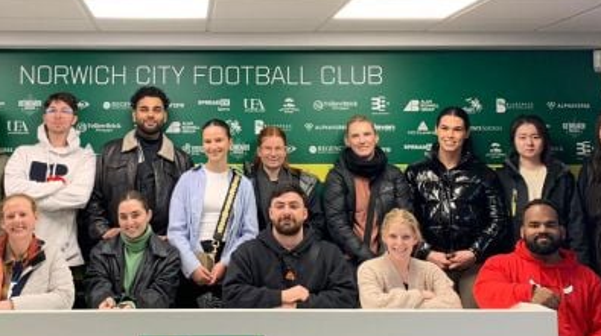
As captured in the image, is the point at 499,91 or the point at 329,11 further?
the point at 499,91

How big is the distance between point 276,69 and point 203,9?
957 millimetres

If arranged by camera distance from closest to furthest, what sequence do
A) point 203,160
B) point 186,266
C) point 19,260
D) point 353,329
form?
1. point 353,329
2. point 19,260
3. point 186,266
4. point 203,160

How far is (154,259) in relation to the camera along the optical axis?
369cm

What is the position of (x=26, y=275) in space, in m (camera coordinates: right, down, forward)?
(-1.27, 0.50, 3.21)

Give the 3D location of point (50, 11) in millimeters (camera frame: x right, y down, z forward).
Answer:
(-1419, -894, 4024)

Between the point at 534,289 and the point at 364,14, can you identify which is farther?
the point at 364,14

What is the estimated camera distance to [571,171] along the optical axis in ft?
16.4

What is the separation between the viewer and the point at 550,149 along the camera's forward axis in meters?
4.77

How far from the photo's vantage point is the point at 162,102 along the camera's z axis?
440cm

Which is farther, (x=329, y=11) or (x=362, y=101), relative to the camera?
(x=362, y=101)

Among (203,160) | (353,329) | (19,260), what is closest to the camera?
(353,329)

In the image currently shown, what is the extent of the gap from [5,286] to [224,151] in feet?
4.91

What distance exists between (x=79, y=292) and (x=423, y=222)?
2.14 meters

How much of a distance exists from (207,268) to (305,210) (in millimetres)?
755

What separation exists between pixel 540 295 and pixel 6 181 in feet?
9.44

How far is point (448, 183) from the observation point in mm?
4442

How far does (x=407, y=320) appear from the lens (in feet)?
8.62

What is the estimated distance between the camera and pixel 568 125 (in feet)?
16.9

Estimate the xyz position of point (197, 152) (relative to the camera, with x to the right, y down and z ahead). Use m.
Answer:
(-0.70, -0.10, 4.81)

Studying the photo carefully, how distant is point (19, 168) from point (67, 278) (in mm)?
1113

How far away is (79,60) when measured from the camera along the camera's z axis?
474cm

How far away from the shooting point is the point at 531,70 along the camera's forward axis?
5163 mm
